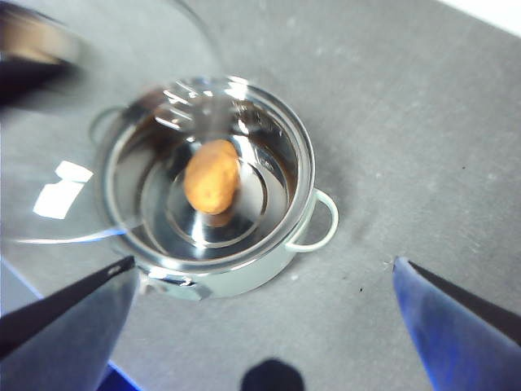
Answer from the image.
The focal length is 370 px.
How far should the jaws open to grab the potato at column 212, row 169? 6.2 cm
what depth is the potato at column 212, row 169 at 42.2 cm
